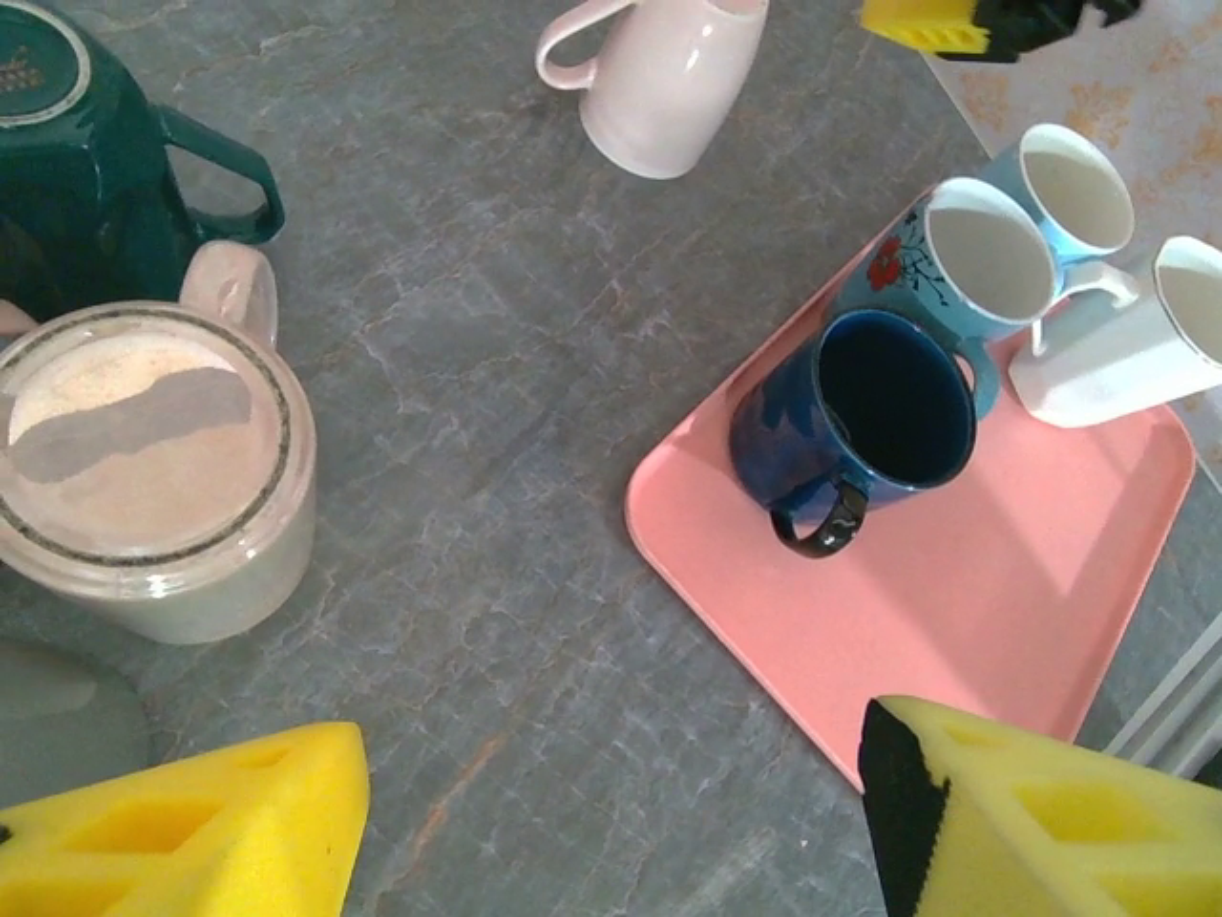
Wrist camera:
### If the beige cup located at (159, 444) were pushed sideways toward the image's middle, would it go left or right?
right

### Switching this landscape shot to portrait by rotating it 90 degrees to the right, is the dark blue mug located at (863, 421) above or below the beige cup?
below

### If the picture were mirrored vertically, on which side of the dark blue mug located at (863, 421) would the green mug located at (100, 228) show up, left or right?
left

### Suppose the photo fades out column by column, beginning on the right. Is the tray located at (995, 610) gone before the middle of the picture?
yes

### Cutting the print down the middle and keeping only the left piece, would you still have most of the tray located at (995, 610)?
no

